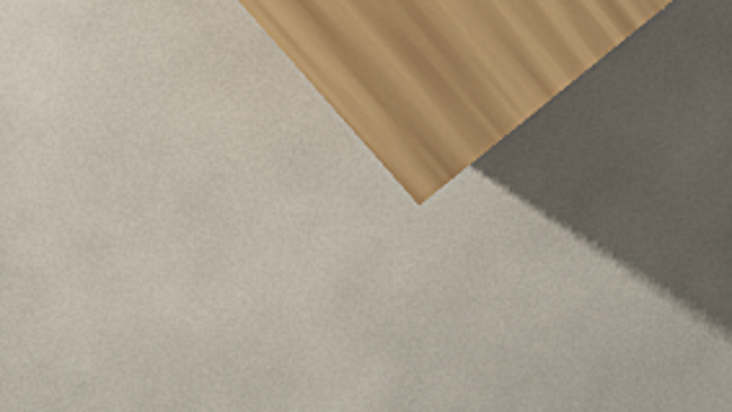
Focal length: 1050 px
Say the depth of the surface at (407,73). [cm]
14.9 centimetres
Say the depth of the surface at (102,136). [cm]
21.0 centimetres
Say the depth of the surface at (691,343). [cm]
23.2 centimetres
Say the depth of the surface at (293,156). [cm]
21.4 centimetres
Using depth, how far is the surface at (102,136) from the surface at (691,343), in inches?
5.2 inches
